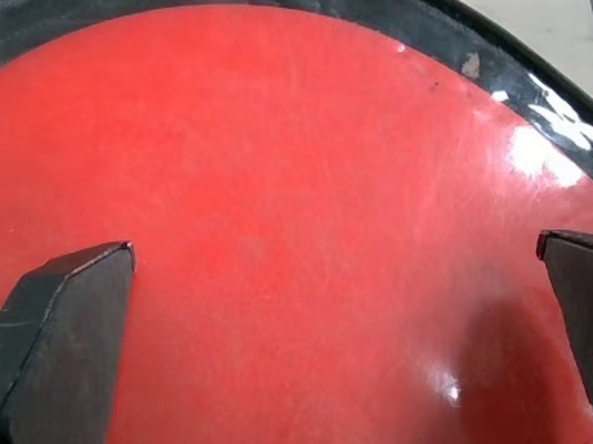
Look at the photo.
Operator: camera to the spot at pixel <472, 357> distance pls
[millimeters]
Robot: 112 mm
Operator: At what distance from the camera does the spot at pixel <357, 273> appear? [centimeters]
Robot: 11.5 cm
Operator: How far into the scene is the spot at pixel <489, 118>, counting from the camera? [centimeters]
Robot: 14.1 cm
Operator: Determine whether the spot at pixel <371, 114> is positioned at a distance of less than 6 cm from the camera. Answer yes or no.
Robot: no
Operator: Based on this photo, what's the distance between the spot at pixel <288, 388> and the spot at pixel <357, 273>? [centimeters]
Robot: 2.6 cm
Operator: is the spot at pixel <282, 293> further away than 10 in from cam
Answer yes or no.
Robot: no
